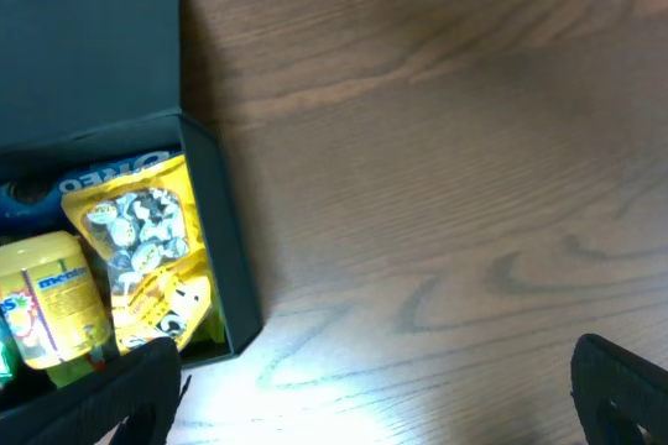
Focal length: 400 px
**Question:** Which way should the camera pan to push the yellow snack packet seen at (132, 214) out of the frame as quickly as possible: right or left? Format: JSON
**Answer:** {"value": "right"}

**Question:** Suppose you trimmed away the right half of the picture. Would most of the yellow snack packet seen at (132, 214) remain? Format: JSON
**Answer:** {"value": "yes"}

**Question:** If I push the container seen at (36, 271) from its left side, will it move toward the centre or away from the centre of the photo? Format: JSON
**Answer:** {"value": "toward the centre"}

